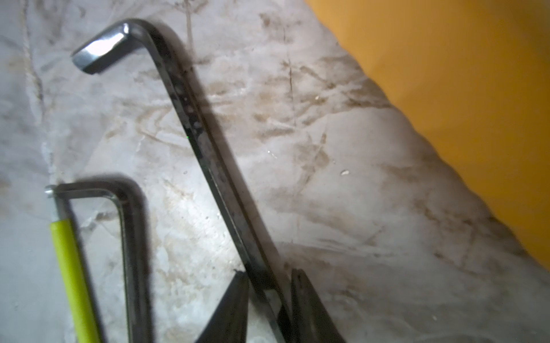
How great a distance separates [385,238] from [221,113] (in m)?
0.10

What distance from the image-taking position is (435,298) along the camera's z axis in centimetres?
9.0

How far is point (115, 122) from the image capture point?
0.10 m

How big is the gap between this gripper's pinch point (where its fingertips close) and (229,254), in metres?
0.03

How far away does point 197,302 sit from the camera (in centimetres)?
10.2

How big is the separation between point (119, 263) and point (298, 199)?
104 millimetres

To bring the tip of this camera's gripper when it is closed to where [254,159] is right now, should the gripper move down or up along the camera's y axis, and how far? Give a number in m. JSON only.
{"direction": "up", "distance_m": 0.056}

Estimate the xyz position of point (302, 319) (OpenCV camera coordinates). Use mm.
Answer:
(11, 51, 70)

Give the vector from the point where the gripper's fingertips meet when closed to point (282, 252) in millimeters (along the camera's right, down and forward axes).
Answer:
(5, -12, 2)

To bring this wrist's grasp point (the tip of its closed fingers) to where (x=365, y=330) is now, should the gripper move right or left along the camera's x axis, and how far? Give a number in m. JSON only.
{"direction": "right", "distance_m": 0.045}

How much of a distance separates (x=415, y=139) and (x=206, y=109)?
102 millimetres

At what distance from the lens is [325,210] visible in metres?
0.09

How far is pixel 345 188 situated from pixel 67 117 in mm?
155

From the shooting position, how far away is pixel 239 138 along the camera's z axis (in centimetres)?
9.8

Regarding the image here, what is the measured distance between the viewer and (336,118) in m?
0.09

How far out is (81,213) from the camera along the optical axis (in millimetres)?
108

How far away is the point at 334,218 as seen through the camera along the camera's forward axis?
0.09m

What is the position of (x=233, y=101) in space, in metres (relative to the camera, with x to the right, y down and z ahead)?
(-0.019, -0.033, 0.098)

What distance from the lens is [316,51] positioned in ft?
0.31

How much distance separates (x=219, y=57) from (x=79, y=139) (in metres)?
0.09

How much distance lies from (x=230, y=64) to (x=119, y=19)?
67 mm

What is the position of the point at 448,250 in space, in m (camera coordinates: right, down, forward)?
(0.082, 0.035, 0.089)
